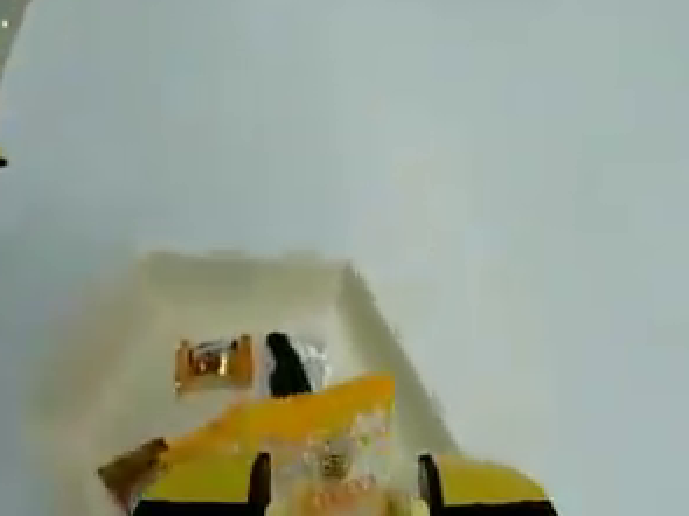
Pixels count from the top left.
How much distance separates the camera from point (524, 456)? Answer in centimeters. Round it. 23cm.
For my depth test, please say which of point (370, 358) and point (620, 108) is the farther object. Point (620, 108).
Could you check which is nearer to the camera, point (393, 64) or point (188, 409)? Point (188, 409).
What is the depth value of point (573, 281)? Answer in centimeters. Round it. 27cm.
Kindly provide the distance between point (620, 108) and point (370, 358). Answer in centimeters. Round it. 28cm.
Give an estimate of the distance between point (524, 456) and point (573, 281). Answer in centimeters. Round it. 11cm.
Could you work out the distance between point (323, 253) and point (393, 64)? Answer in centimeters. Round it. 17cm.
